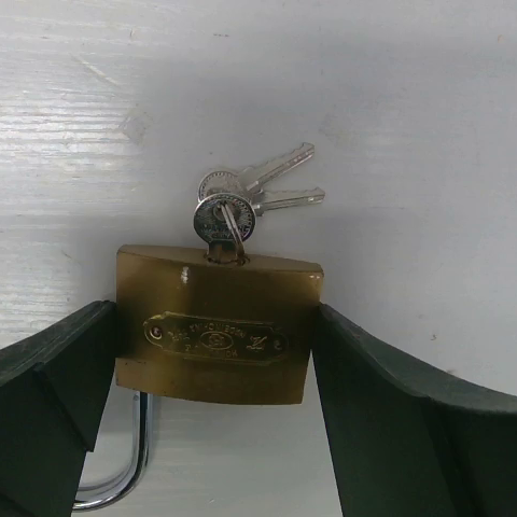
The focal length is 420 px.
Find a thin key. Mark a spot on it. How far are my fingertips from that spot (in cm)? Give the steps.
Where the fingertips would meet: at (213, 308), depth ≈ 15.0 cm
Thin key: at (254, 177), depth ≈ 14.5 cm
Ahead = object depth − fingertip depth = 14.5 − 15.0 = -0.5 cm
Right of the fingertips ≈ 1.4 cm
Down from the fingertips ≈ -4.5 cm
Distance = √(ahead² + right² + down²) = √((-0.5)² + 1.4² + (-4.5)²) = 4.7 cm
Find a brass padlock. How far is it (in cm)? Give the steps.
Pixel: (215, 323)
Opposite edges: (219, 192), (219, 402)
Apparent size = 402 − 192 = 210 px
Physical size ≈ 6.8 cm
Depth = focal length × physical size ÷ apparent size = 420 × 6.8 ÷ 210 = 13.6 cm
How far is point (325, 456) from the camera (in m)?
0.180
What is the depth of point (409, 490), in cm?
7.1
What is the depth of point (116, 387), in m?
0.160
